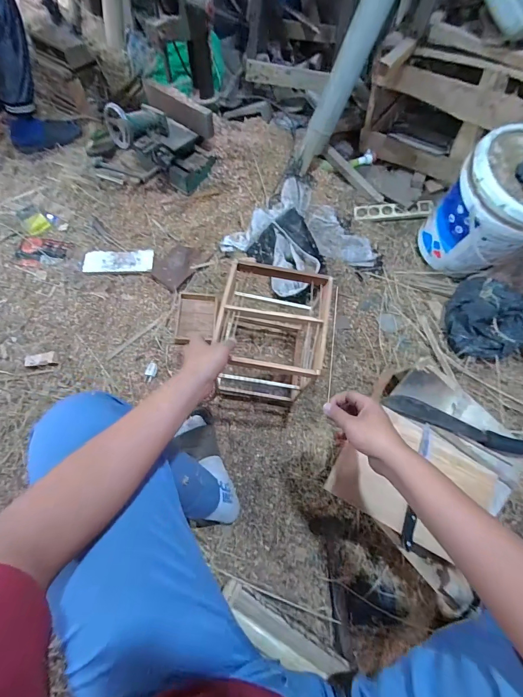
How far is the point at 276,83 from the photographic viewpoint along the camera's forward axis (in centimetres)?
125.4

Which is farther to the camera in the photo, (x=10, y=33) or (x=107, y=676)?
(x=10, y=33)

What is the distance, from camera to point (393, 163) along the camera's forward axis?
1272 millimetres

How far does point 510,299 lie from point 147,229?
115.1 cm

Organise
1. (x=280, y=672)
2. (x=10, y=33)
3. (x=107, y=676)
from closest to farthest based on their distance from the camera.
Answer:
(x=107, y=676), (x=280, y=672), (x=10, y=33)

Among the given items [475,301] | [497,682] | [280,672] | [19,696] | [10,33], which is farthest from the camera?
[10,33]

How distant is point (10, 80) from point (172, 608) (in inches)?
64.75

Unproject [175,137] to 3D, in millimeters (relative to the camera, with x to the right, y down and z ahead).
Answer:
(-279, -688, 1092)

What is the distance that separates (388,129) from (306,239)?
618 millimetres

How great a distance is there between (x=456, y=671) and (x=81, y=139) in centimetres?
186.7

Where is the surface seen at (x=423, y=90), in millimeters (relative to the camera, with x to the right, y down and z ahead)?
(502, -802, 1041)

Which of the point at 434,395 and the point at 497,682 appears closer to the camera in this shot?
the point at 497,682

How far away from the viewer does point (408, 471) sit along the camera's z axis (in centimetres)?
41.3

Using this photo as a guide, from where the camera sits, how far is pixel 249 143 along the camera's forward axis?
1.183m

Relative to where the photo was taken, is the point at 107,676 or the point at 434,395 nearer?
the point at 107,676

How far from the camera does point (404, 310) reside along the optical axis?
40.72 inches

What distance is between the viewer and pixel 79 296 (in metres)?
1.055

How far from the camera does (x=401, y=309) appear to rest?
1012 mm

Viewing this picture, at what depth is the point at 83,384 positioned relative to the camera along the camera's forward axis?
0.924 m

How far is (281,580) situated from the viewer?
715 mm

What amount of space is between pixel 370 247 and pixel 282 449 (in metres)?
0.713

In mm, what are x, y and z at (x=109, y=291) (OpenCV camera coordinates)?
(-483, -180, 1067)

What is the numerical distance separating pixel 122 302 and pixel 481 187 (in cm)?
104.3
